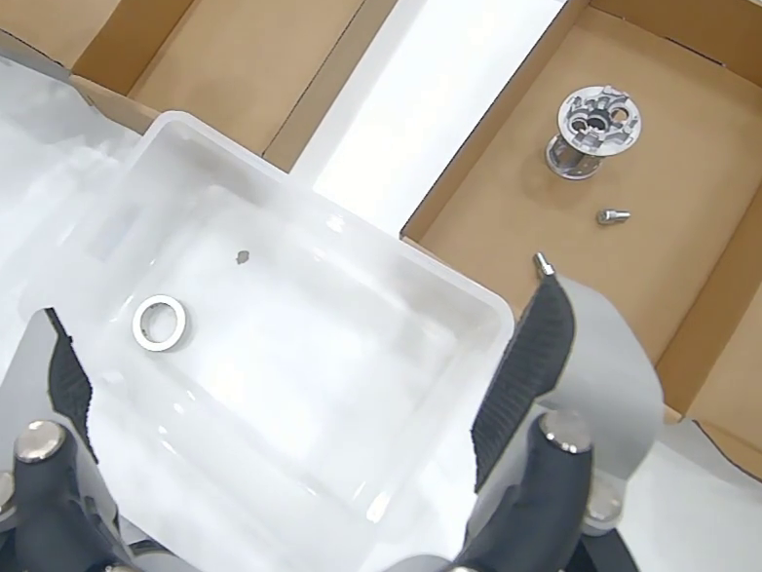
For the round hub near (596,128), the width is 54 millimetres.
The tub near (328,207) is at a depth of 333 millimetres.
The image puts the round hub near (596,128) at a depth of 341 millimetres.
